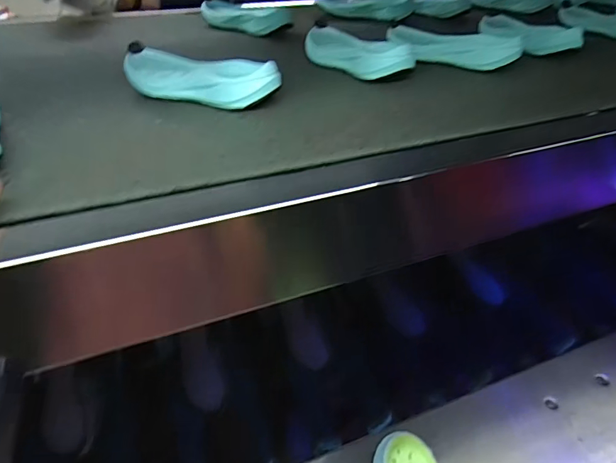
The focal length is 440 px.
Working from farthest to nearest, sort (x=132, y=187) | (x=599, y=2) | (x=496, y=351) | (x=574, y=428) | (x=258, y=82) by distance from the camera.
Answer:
(x=599, y=2) > (x=496, y=351) > (x=574, y=428) > (x=258, y=82) > (x=132, y=187)

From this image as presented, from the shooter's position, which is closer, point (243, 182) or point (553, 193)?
point (243, 182)

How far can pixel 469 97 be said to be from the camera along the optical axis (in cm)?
51.4

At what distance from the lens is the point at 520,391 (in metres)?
0.67

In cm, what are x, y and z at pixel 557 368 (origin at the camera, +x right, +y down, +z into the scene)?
(41.0, 22.6, 71.6)

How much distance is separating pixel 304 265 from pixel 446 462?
331 mm

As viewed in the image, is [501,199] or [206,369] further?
[501,199]

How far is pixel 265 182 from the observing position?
1.148 ft

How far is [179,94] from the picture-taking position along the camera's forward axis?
47.4 cm

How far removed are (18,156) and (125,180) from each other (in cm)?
10.9

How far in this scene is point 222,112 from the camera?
18.36 inches

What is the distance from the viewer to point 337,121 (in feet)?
1.46

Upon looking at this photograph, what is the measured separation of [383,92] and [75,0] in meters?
0.66

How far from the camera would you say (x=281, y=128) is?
1.423 ft

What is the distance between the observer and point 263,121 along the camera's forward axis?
1.473 feet

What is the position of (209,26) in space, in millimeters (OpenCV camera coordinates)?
(-180, -373, 792)

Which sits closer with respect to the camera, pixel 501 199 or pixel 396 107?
pixel 396 107

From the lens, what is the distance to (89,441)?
63.2cm

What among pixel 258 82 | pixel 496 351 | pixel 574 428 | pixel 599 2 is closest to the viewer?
pixel 258 82

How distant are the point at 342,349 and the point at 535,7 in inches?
32.66

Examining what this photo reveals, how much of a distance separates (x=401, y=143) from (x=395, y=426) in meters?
0.45

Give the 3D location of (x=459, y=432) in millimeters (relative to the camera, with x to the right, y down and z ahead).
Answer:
(215, 285, 619)

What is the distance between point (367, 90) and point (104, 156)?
0.31 metres
